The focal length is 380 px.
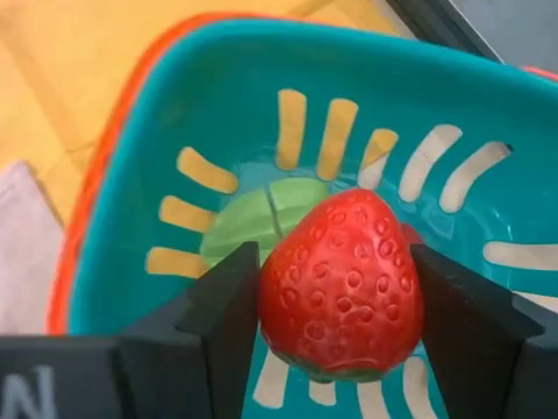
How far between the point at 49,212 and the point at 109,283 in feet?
0.387

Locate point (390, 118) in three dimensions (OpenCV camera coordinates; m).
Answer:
(0.058, -0.047, 0.195)

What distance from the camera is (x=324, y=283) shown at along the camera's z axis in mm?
88

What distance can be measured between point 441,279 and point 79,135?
24.4 centimetres

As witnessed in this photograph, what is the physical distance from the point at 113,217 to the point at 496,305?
136 mm

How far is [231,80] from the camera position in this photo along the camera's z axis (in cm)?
18.0

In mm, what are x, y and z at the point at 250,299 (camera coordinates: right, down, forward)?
(-7, 22, 91)

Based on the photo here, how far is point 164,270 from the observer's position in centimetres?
20.0

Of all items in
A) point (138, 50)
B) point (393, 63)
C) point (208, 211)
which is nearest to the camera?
point (393, 63)

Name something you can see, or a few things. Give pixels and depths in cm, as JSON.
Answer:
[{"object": "red strawberry", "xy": [342, 286], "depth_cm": 8.7}]

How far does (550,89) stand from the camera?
14.2cm

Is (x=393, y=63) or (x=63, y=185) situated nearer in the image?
(x=393, y=63)

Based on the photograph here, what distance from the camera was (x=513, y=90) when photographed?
14.8 centimetres

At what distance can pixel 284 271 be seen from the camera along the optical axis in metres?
0.094

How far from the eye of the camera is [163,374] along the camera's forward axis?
1.96 inches

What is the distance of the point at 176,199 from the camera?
20.0 cm

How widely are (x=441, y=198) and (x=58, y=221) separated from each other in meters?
0.240

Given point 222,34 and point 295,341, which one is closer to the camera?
point 295,341
